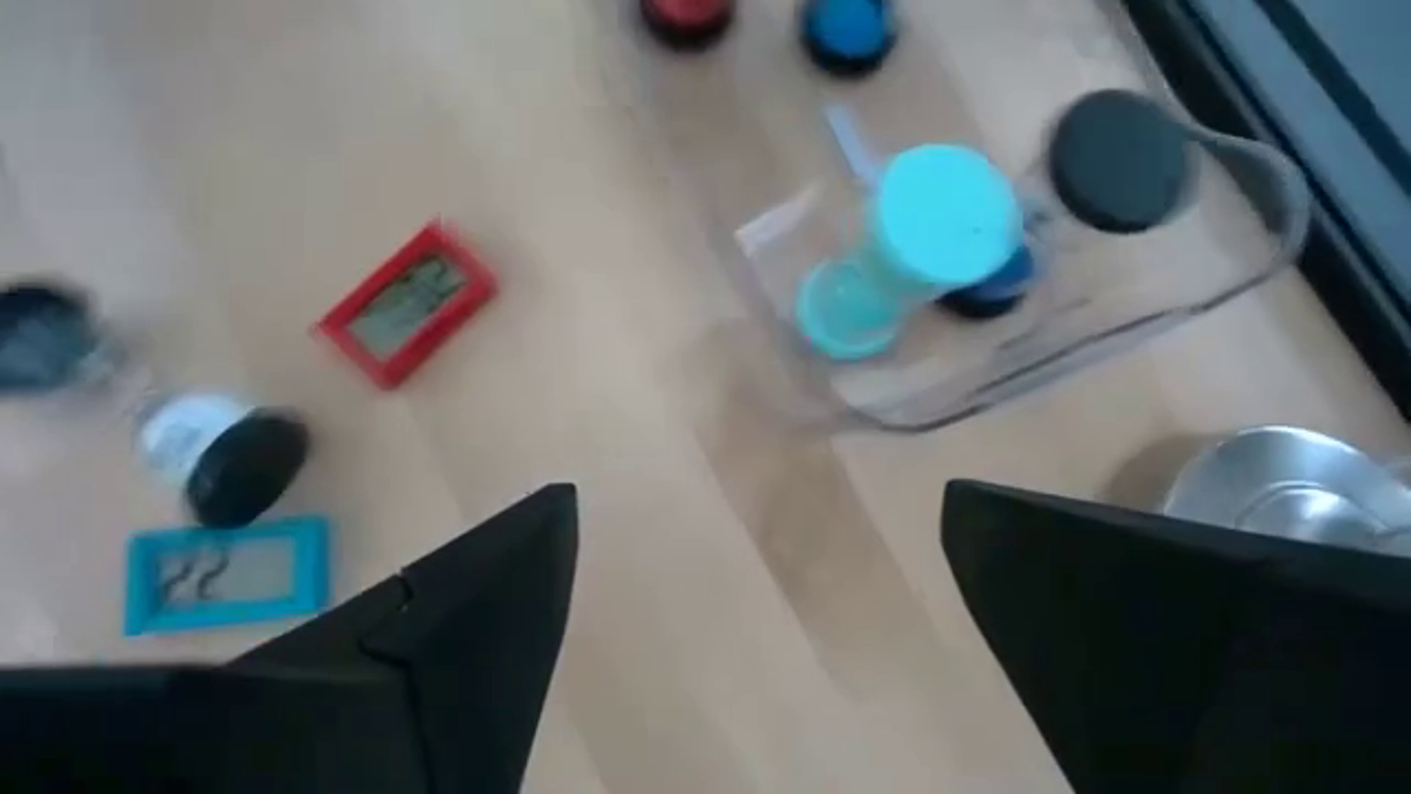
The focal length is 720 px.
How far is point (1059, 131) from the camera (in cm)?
21.7
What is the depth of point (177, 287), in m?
0.281
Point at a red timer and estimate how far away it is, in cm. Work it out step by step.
Location: (389, 323)
Edges: (353, 359), (467, 249)
Span in pixels = √((467 - 353)² + (359 - 249)²) = 158 px
Real span ≈ 6.0 cm
Depth = focal length · real span / span in pixels = 720 · 6.0 / 158 = 27.3 cm
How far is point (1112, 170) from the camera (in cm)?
21.4
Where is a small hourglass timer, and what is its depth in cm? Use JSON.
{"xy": [223, 448], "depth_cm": 23.3}
